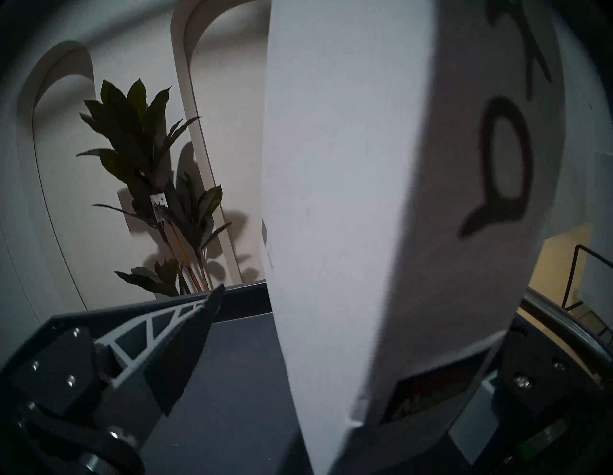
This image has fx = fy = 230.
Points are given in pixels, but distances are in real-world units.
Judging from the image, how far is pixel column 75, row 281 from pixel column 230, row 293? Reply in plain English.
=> Straight-line distance, pixel column 75, row 281 to pixel column 230, row 293: 194.6 centimeters.
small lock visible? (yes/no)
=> No
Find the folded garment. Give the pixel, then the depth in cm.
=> I don't see any folded garment in this image.
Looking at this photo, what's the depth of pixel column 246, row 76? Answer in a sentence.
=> Pixel column 246, row 76 lies at roughly 120.8 centimeters from the camera.
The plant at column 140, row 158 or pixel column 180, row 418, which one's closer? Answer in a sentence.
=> Of the two, pixel column 180, row 418 and the plant at column 140, row 158, the one nearest the camera is pixel column 180, row 418.
